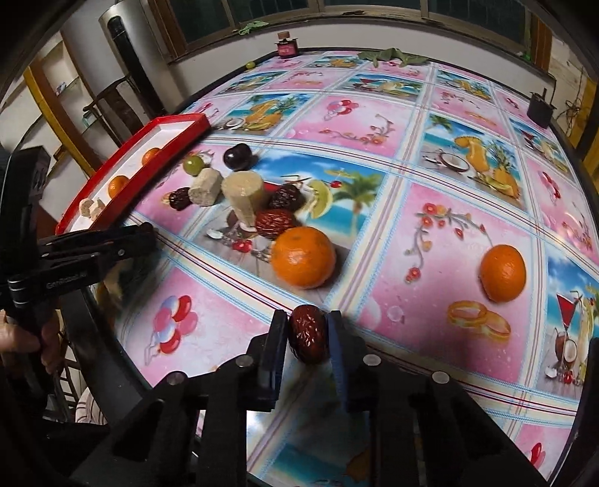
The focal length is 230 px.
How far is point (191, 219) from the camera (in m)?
0.195
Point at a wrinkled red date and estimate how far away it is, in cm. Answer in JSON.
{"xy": [309, 335], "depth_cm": 11.4}
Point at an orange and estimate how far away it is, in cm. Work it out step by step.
Location: (302, 256)
Endpoints: (274, 242), (332, 271)
Size in pixels = √((332 - 274)² + (271 - 242)²) = 65 px
Physical size ≈ 3.7 cm
Distance from the camera = focal length · physical size / size in pixels = 230 · 3.7 / 65 = 13.1 cm
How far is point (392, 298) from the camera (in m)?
0.133
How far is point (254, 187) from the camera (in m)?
0.150
